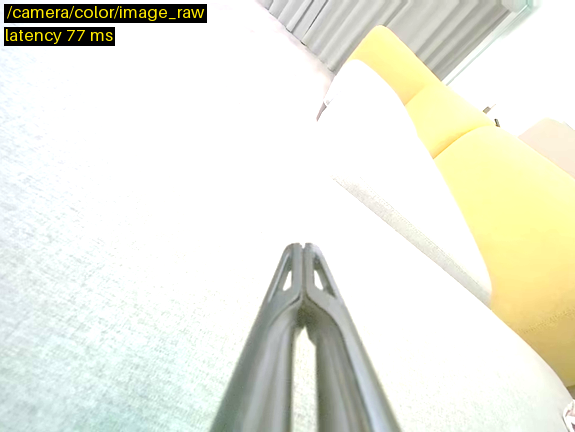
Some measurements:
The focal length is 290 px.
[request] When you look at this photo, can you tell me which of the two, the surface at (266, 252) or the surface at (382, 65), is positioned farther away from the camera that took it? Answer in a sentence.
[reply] From the camera's viewpoint, the farther of the surface at (266, 252) and the surface at (382, 65) is the surface at (382, 65).
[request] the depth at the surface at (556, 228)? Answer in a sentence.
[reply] In camera coordinates, the surface at (556, 228) has a depth of 0.74 meters.
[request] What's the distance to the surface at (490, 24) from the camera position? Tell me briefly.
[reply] The depth of the surface at (490, 24) is 2.80 meters.
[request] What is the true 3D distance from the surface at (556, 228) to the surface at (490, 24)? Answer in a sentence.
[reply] The vector from the surface at (556, 228) to the surface at (490, 24) has a length of 3.10 meters.
